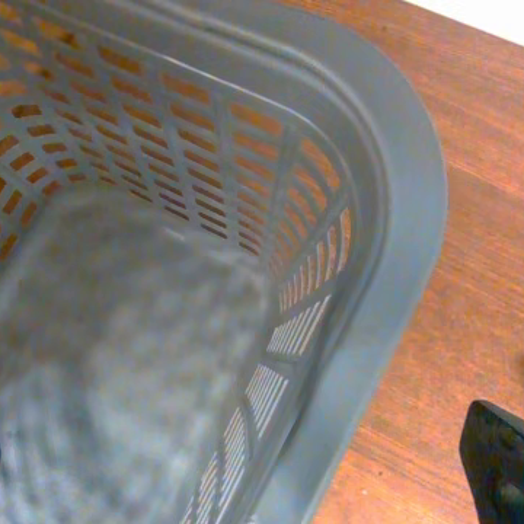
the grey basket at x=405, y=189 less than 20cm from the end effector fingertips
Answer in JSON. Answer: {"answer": true}
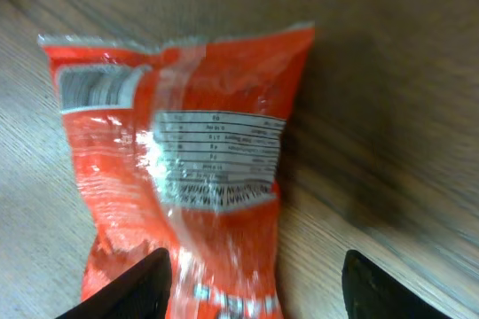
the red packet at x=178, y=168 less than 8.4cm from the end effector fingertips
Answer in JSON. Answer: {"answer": true}
